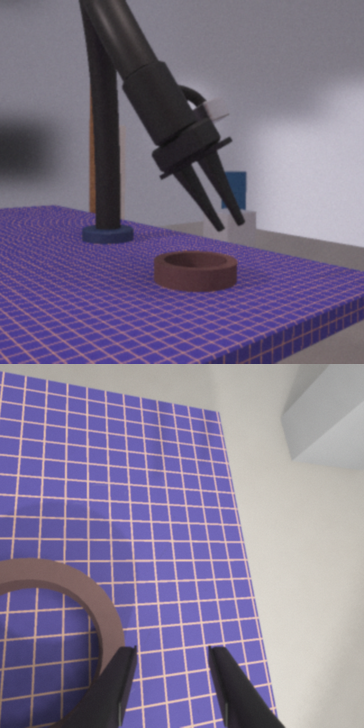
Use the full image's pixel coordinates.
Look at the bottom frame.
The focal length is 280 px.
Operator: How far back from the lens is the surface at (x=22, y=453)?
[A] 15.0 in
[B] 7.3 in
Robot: B
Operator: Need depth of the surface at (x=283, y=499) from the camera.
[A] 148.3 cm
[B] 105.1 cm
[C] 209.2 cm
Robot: A
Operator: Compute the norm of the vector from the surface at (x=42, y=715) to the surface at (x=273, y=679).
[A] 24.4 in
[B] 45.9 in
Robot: B
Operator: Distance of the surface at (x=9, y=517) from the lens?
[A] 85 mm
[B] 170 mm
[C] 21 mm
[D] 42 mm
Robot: B
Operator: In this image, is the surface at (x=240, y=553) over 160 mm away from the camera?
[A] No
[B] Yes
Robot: B
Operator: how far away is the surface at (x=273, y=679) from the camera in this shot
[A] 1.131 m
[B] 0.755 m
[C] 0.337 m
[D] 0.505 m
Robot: A
